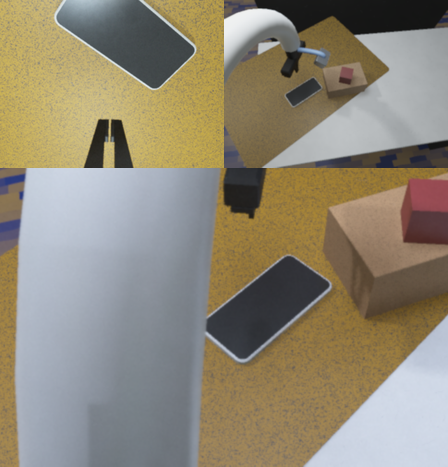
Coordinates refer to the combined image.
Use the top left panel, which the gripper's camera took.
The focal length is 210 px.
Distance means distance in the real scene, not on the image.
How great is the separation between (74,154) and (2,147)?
0.339 feet

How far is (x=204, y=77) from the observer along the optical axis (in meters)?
0.26

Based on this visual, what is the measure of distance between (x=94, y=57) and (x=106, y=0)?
0.214 feet

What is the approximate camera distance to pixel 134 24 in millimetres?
209

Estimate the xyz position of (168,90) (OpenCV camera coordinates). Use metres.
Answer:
(0.070, 0.009, 0.263)

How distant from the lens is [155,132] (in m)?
0.30

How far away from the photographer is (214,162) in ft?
1.11

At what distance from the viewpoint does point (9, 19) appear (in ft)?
0.68

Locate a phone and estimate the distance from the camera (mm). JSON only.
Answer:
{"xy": [123, 27], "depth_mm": 210}

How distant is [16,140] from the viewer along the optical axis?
0.29m

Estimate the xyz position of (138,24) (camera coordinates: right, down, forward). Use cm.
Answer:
(2.7, -6.0, 20.9)

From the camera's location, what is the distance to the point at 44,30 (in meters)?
0.21

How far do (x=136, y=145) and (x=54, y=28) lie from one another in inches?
7.90

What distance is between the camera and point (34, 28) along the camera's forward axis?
21.3cm
